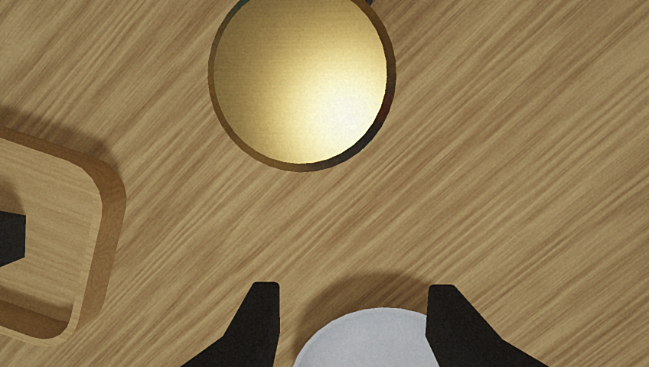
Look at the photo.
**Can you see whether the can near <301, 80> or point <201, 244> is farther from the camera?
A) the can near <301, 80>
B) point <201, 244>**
B

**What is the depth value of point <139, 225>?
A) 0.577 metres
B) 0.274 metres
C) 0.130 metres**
B

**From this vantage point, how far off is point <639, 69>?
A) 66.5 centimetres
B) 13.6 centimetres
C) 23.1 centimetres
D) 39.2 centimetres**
C

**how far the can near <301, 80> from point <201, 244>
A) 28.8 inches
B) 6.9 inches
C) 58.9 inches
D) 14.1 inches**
B

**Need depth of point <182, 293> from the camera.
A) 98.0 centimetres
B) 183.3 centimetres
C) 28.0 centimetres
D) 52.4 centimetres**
C

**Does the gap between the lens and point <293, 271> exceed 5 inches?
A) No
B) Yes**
B

